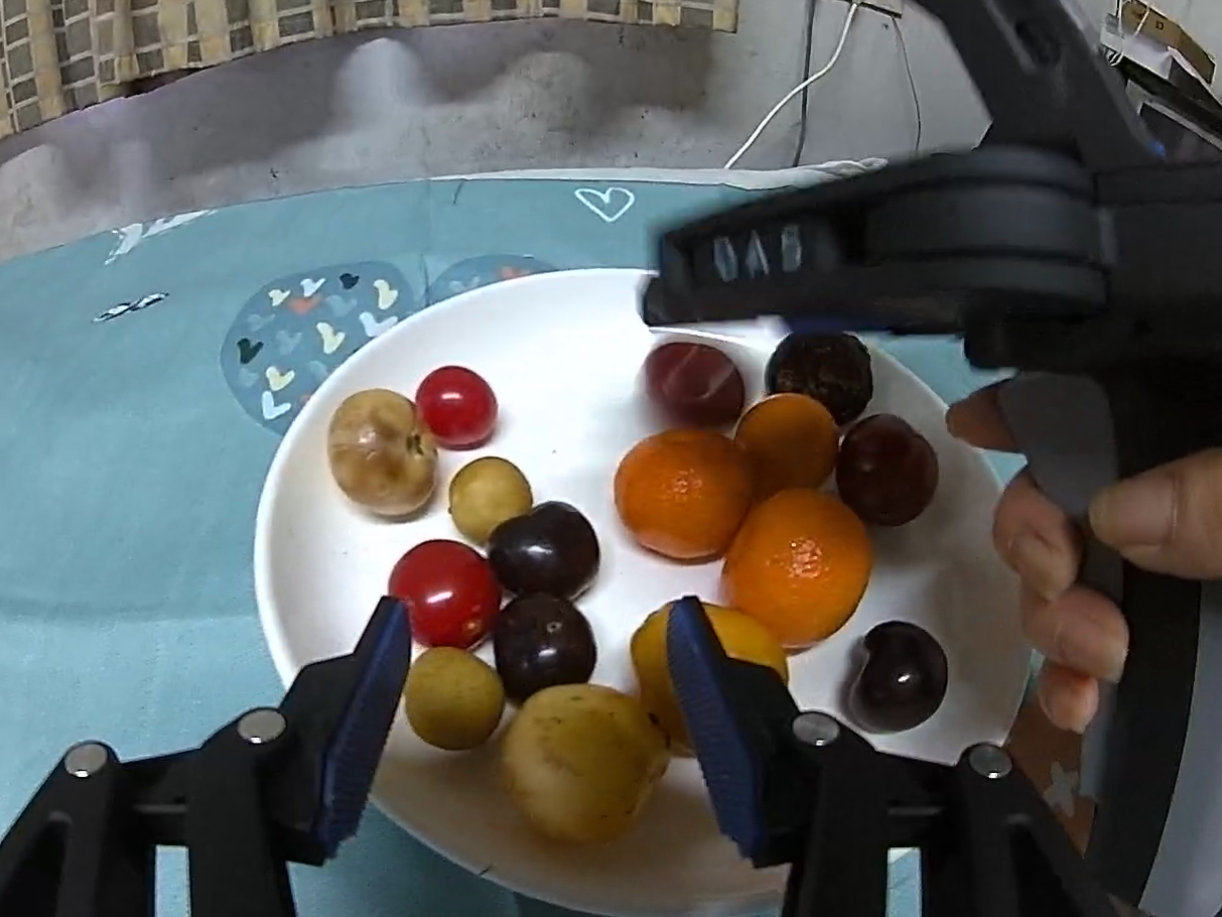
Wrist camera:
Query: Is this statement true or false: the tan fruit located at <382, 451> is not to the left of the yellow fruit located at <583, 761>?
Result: False
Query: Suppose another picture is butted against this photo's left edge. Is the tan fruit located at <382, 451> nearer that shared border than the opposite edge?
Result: Yes
